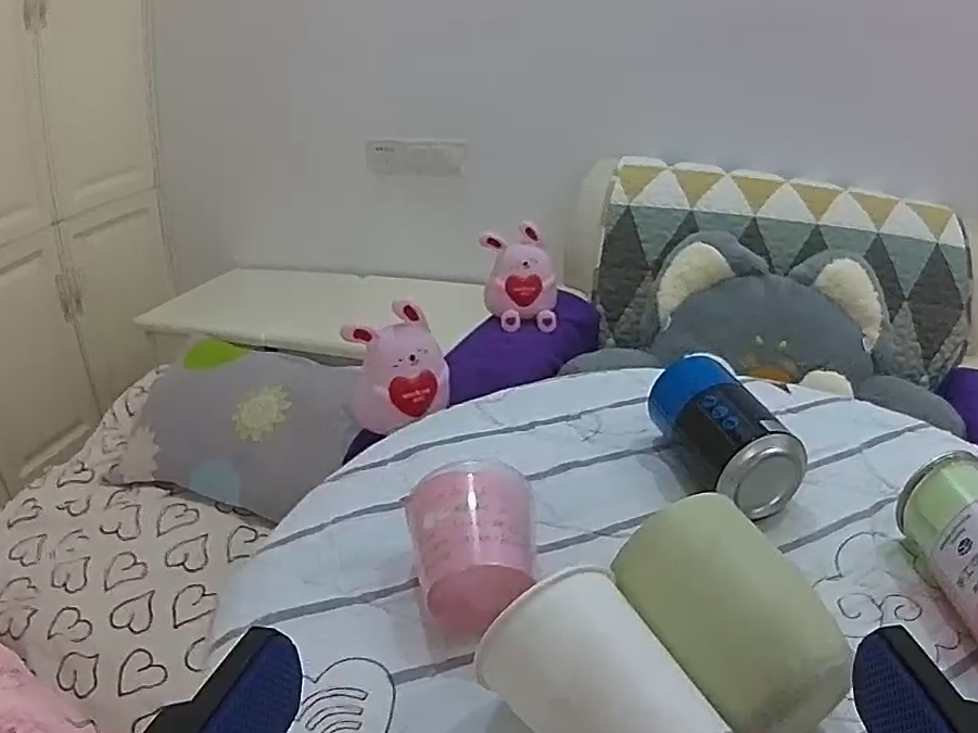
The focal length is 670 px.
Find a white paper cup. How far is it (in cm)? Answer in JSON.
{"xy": [572, 657], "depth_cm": 23.4}
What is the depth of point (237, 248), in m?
1.657
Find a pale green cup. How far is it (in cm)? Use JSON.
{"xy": [735, 614], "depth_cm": 25.4}
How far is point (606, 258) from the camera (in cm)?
114.0
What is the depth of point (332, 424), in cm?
103.3
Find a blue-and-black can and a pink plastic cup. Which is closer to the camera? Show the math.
Blue-and-black can: at (747, 456), depth ≈ 37.3 cm
Pink plastic cup: at (469, 515), depth ≈ 31.3 cm
Depths: 31.3 < 37.3
Answer: pink plastic cup
